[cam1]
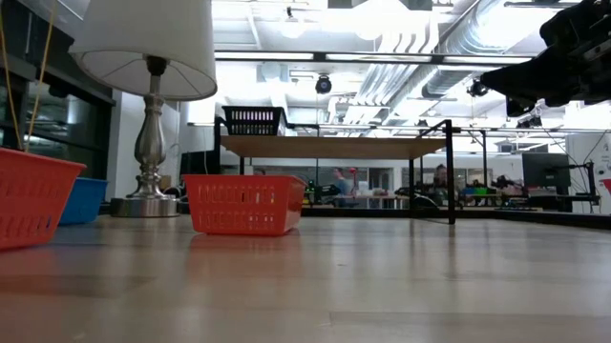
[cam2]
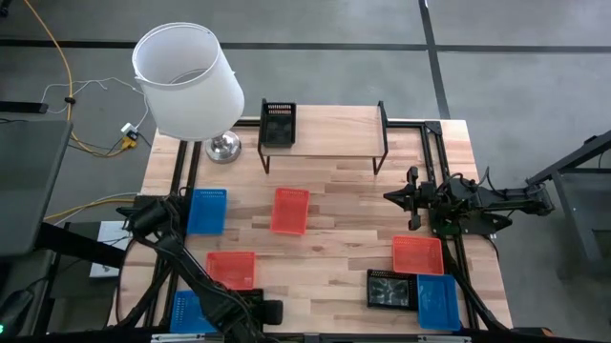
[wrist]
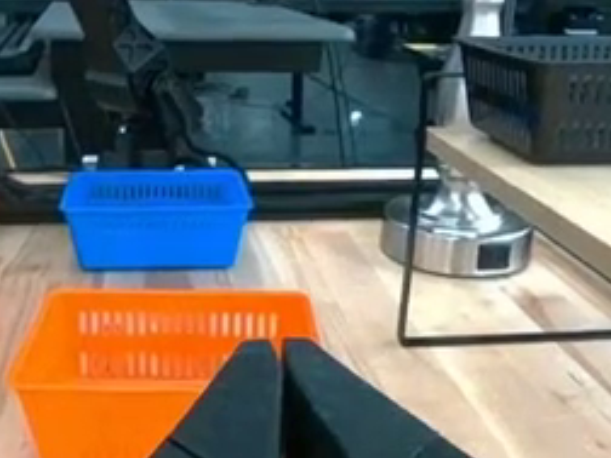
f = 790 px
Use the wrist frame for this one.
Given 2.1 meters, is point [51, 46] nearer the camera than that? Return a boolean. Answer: true
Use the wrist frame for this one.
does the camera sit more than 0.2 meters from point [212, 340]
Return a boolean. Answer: true
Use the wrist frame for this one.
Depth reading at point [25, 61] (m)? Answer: approximately 1.134 meters
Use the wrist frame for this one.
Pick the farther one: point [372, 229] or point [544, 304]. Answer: point [372, 229]
